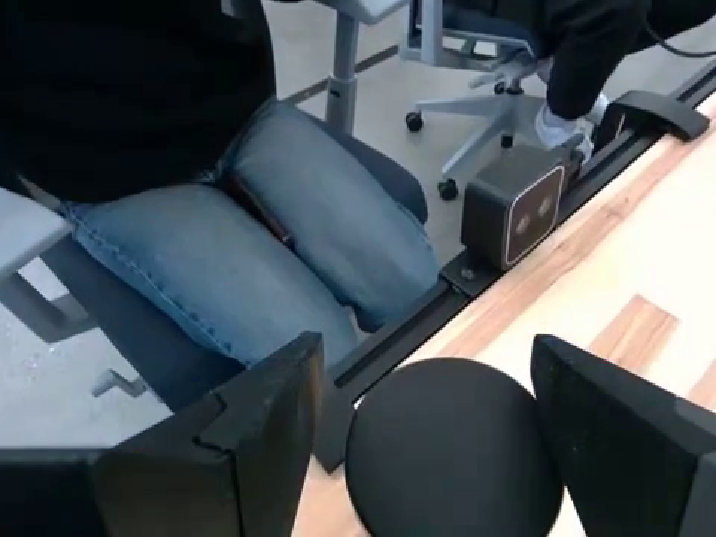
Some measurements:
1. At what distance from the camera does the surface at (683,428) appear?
around 6.2 cm
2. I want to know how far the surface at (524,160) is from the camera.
around 23.2 cm
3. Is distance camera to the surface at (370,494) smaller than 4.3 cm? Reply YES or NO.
NO
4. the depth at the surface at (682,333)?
around 22.0 cm
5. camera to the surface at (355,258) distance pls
around 61.1 cm
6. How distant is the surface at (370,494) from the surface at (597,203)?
around 24.7 cm
